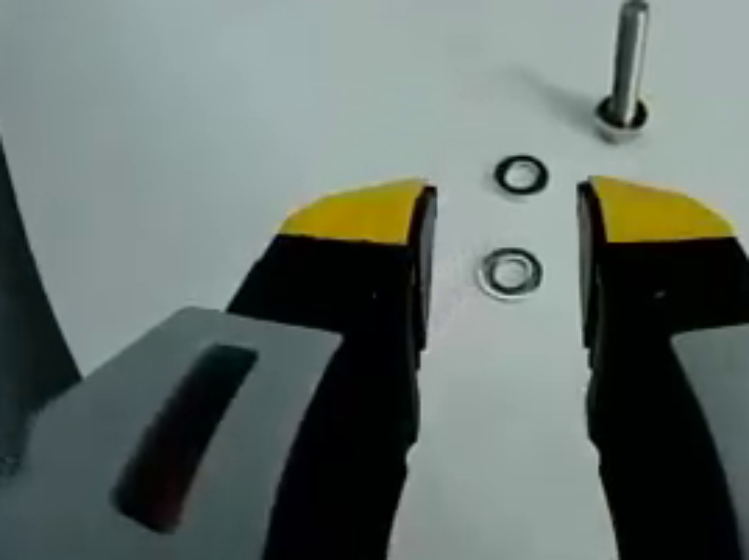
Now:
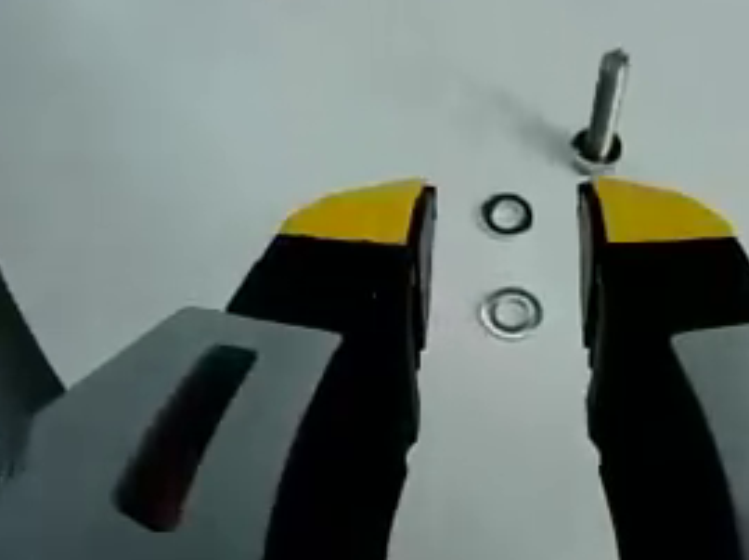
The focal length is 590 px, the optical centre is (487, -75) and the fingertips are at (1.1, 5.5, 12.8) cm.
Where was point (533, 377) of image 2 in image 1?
[525, 345]
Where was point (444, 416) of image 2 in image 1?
[447, 407]
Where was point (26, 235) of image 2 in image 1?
[59, 211]
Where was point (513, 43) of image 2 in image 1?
[546, 19]
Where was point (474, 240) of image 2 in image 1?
[483, 201]
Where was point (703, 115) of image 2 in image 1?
[731, 92]
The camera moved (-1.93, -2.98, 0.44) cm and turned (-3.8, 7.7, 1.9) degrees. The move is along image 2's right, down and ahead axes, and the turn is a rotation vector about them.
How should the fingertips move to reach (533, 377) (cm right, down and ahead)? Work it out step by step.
In image 1: (525, 345)
Lens distortion: too large to triangulate
Depth ≈ 14.5 cm
Right of the camera ≈ 1.4 cm
Down from the camera ≈ 14.3 cm
Offset = (right, down, depth) - fingertips = (1.4, 14.3, 14.5) - (1.1, 5.5, 12.8) = (0.3, 8.8, 1.7) cm
Between the fingers? no
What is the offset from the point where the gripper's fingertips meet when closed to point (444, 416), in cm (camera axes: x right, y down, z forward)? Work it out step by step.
In image 1: (447, 407)
Lens distortion: too large to triangulate
Depth ≈ 13.3 cm
Right of the camera ≈ -1.3 cm
Down from the camera ≈ 15.0 cm
Offset = (right, down, depth) - fingertips = (-1.3, 15.0, 13.3) - (1.1, 5.5, 12.8) = (-2.4, 9.5, 0.5) cm
Between the fingers? no
